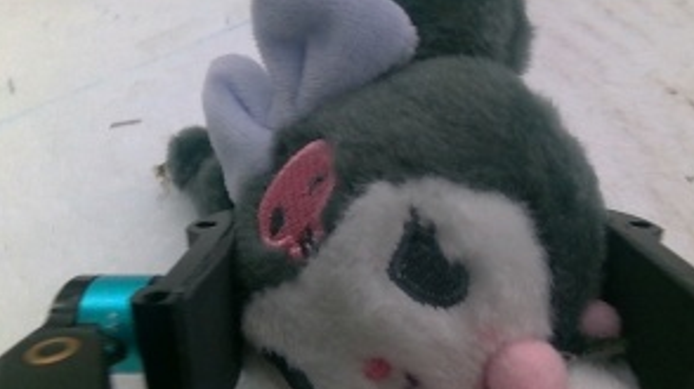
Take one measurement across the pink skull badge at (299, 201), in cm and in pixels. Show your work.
Physical size ≈ 1.7 cm
Endpoints: (277, 247), (327, 145)
Apparent size = sqrt((327 - 277)^2 + (247 - 145)^2) = 114 px
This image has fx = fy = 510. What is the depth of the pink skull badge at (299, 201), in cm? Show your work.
Depth = focal length * physical size / apparent size = 510 * 1.7 / 114 = 7.6 cm
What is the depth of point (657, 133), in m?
0.144
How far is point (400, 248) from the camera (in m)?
0.073
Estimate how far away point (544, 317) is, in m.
0.075
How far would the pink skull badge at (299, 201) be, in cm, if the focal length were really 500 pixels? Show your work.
Depth = focal length * physical size / apparent size = 500 * 1.7 / 114 = 7.5 cm
